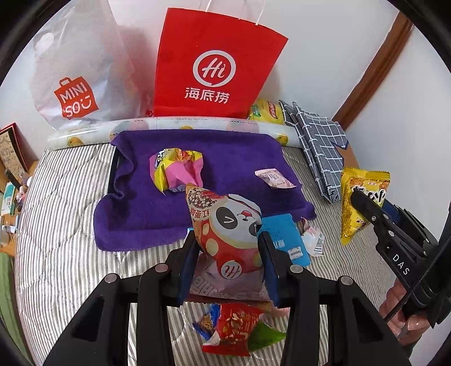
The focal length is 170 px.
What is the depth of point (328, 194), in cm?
37.7
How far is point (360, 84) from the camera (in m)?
0.430
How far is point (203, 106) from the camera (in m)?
0.351
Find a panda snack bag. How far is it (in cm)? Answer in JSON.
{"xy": [225, 225], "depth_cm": 10.2}
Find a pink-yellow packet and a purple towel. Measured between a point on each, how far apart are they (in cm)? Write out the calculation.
Pink-yellow packet: at (177, 168), depth ≈ 23.0 cm
Purple towel: at (225, 157), depth ≈ 35.2 cm
Difference in the image plane ≈ 7.5 cm
Depth difference = 35.2 − 23.0 = 12.2 cm
Distance = √(difference in the image plane² + depth difference²) = √(7.5² + 12.2²) = 14.3 cm
